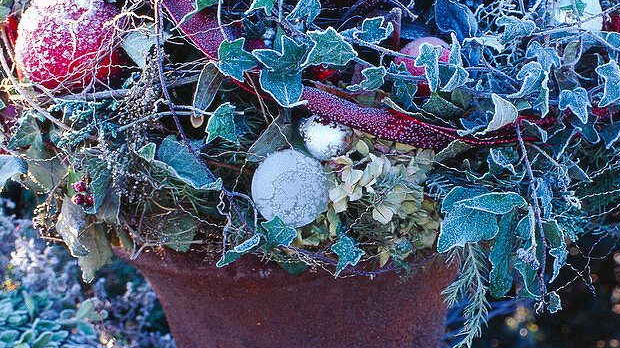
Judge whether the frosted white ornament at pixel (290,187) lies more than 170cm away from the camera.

nope

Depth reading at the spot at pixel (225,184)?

94.0cm

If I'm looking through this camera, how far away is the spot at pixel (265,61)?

86.9cm

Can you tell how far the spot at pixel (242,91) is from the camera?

93.3cm

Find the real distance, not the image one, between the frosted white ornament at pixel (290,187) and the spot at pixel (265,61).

7.5cm

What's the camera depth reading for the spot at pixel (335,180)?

89.3cm

